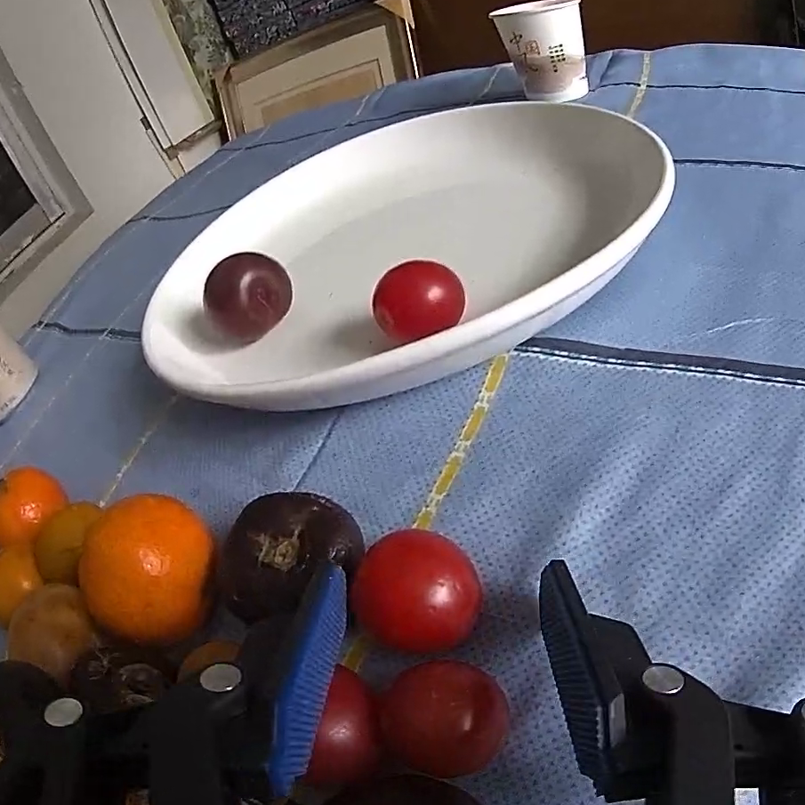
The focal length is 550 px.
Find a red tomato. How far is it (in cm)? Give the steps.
Pixel: (414, 594)
Edge pixels: (359, 565), (476, 619)
Apparent size = √((476 − 359)² + (619 − 565)²) = 129 px
Physical size ≈ 3.0 cm
Depth = focal length × physical size ÷ apparent size = 550 × 3.0 ÷ 129 = 12.8 cm
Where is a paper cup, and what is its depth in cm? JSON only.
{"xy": [542, 32], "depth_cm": 32.6}
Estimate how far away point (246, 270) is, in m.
0.215
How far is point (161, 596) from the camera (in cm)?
13.2
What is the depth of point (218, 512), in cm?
18.7
